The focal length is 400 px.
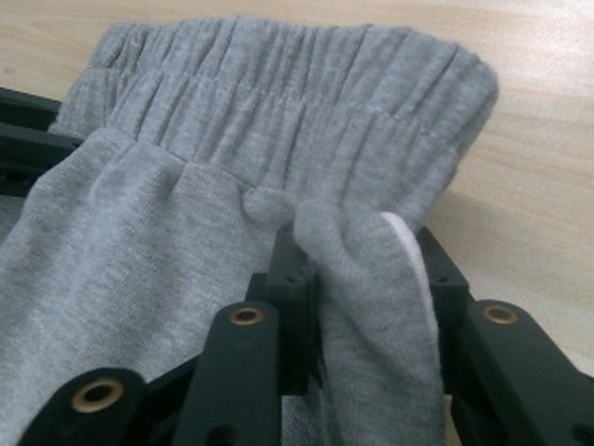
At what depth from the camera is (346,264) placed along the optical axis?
0.257 feet

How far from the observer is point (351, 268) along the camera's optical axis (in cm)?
7.7

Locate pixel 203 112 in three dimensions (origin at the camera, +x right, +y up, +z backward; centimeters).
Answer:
(-2.8, 3.4, -12.4)

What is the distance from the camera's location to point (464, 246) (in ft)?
0.37

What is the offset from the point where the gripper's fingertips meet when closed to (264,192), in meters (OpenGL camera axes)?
(-0.022, 0.015, 0.003)

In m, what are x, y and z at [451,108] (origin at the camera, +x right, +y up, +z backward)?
(0.035, 0.026, -0.089)

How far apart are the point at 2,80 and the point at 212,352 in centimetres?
25.5

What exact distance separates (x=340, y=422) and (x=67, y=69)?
0.23m

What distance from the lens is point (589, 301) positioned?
0.10m

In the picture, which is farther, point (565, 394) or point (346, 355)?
point (346, 355)

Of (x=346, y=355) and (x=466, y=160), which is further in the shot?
(x=466, y=160)

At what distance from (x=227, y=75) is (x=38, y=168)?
6.5 centimetres

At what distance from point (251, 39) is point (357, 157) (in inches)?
2.28

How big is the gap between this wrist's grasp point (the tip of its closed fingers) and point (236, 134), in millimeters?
44

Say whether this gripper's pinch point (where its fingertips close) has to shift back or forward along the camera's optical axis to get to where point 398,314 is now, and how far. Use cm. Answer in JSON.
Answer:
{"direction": "back", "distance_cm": 4.0}

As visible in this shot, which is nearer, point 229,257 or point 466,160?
point 229,257

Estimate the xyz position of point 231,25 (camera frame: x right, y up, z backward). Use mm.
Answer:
(-21, 64, -131)

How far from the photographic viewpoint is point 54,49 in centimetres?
23.6

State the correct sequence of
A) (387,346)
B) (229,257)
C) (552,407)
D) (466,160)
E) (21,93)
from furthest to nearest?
(21,93)
(466,160)
(229,257)
(387,346)
(552,407)

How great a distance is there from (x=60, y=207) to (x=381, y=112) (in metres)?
0.09

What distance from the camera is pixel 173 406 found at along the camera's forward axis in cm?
6.3

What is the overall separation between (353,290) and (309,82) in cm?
6.4

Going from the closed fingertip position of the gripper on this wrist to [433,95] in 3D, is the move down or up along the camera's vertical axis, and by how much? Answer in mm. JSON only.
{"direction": "up", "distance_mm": 35}

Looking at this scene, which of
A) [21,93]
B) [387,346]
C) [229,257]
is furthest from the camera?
[21,93]

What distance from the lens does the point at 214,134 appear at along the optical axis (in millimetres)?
119

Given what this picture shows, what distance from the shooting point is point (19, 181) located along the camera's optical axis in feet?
0.41

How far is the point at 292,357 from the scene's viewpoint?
0.07 metres
